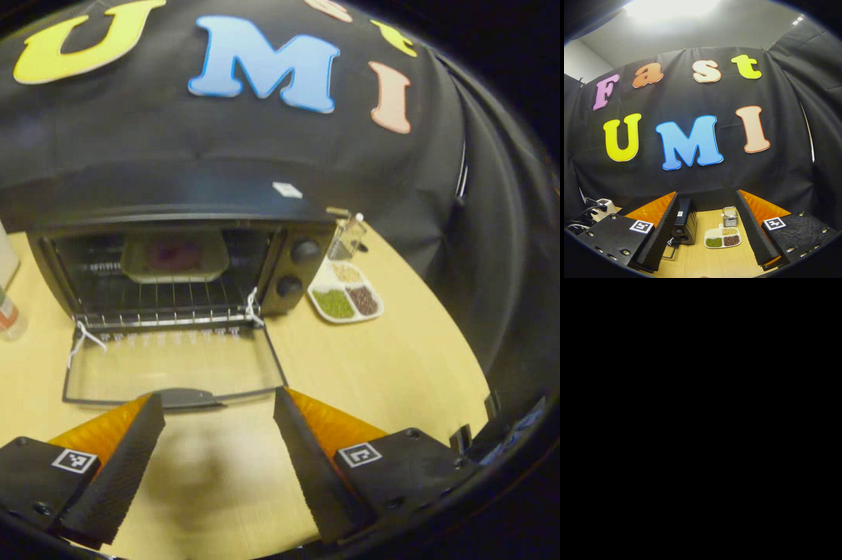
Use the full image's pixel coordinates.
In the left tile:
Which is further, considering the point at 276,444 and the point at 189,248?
the point at 189,248

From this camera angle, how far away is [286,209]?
0.27 meters

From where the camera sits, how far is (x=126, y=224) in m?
0.19

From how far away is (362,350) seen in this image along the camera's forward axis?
39.8cm

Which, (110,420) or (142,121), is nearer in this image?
(110,420)

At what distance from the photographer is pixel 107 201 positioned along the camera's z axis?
20.6 centimetres

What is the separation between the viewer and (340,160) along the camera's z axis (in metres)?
0.58

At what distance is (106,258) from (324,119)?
58.2 cm

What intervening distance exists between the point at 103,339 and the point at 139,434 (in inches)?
10.34

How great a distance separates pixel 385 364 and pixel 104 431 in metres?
0.42

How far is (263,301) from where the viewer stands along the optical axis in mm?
354

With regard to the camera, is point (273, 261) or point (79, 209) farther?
point (273, 261)

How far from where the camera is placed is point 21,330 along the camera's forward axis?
21.6 centimetres

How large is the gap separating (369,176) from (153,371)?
748 millimetres

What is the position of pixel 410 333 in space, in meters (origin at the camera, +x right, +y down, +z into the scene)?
(0.281, 0.120, 0.460)

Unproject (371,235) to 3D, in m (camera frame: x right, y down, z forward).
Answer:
(0.294, -0.154, 0.736)

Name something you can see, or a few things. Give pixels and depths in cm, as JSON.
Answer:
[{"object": "black electric oven", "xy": [178, 265], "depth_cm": 35.0}, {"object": "pale wooden desk", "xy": [381, 366], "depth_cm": 38.2}, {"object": "rigid dark handle", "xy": [191, 399], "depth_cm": 24.8}]

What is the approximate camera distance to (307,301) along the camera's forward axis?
0.45 meters
